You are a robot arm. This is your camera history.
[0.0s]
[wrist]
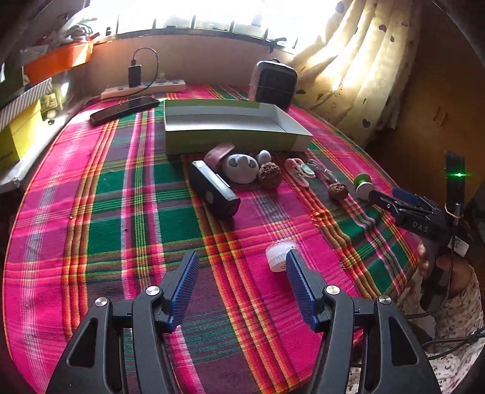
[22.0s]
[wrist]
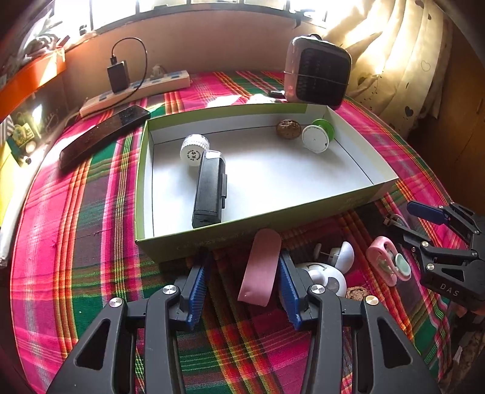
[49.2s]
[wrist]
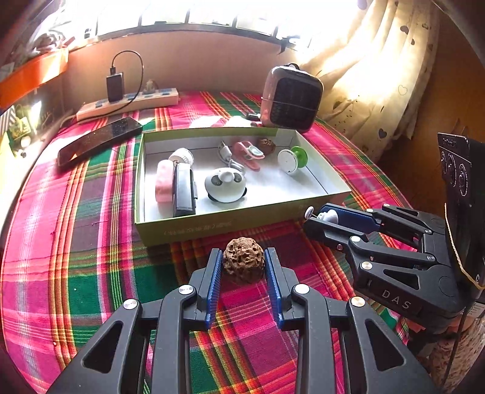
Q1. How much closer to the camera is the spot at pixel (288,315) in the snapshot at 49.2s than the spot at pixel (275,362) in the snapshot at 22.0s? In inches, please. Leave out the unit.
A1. 0.9

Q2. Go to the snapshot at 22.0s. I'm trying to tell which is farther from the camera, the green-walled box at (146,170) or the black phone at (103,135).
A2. black phone

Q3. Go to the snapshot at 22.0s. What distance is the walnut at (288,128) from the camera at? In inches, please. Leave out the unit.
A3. 7.8

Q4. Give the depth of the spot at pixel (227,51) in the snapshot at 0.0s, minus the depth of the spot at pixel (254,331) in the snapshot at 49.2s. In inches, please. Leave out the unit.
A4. 14.9

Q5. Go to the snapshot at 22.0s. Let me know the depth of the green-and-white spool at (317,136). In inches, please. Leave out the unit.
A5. 7.5

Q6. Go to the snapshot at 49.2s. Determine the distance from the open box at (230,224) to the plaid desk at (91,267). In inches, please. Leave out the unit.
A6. 5.5

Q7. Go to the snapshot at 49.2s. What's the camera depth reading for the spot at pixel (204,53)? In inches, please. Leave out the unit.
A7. 15.7

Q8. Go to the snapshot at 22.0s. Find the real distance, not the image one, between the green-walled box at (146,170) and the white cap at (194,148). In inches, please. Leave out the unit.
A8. 1.9

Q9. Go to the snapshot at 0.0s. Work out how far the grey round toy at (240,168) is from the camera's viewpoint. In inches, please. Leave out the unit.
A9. 8.5

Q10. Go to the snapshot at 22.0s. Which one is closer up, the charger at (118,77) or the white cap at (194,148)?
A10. white cap

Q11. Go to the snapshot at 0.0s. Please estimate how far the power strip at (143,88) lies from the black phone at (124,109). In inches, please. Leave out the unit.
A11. 6.5

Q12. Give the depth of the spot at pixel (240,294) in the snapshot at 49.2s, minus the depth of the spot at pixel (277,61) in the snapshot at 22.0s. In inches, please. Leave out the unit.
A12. -11.4

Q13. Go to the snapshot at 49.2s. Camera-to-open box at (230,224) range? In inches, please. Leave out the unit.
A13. 6.5

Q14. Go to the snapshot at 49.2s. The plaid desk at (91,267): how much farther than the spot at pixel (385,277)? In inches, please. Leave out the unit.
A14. 1.9

